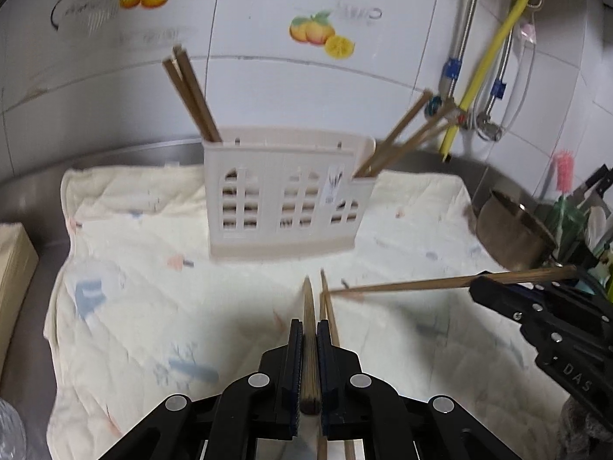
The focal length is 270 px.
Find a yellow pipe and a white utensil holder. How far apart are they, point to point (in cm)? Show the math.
Yellow pipe: at (478, 80), depth ~ 34.5 cm
White utensil holder: at (282, 191), depth ~ 26.0 cm
Gap in the image plane ~ 43.8 cm
Depth gap = 34.5 - 26.0 = 8.5 cm
Total distance = sqrt(gap in the image plane**2 + depth gap**2) = sqrt(43.8**2 + 8.5**2) = 44.6 cm
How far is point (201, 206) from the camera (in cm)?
33.2
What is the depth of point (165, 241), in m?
0.30
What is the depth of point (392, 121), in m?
0.40
